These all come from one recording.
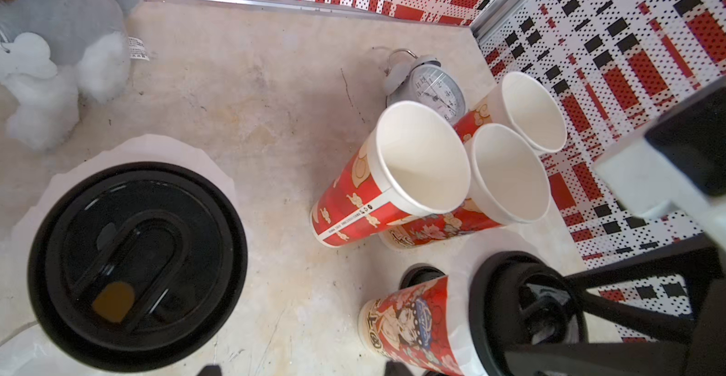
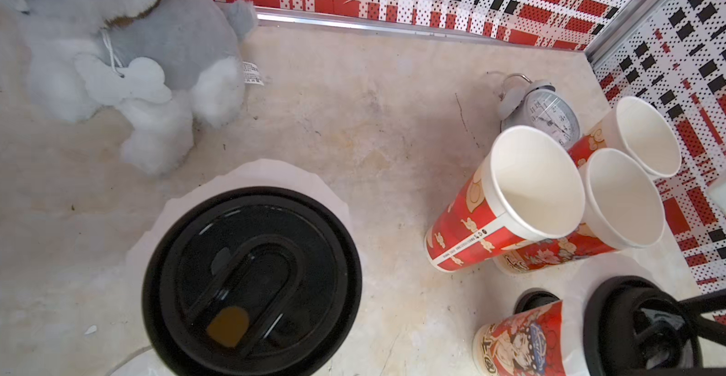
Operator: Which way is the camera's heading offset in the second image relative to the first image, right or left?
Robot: Left.
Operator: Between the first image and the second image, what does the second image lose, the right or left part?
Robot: Right.
